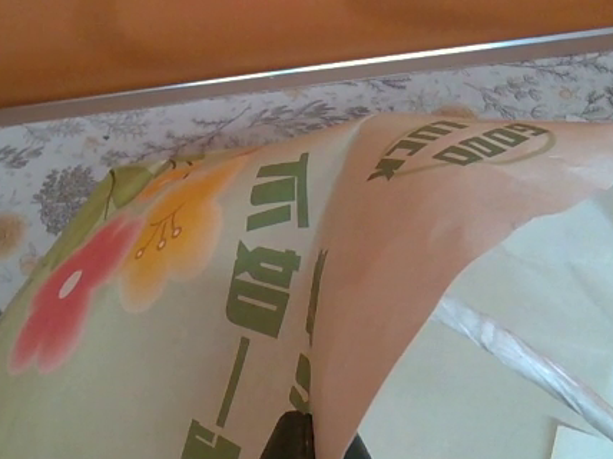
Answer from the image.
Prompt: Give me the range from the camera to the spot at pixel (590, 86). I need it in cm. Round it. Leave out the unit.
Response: 45

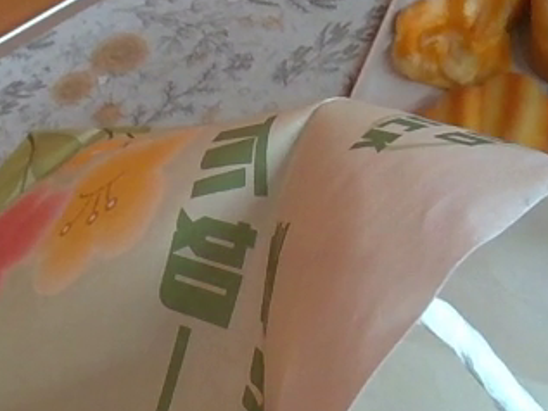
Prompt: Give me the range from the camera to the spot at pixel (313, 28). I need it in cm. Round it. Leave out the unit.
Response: 46

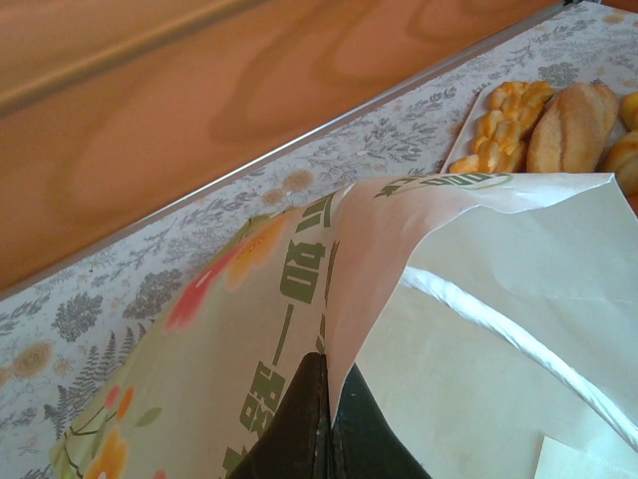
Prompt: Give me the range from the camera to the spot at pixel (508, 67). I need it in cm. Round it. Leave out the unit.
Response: 58

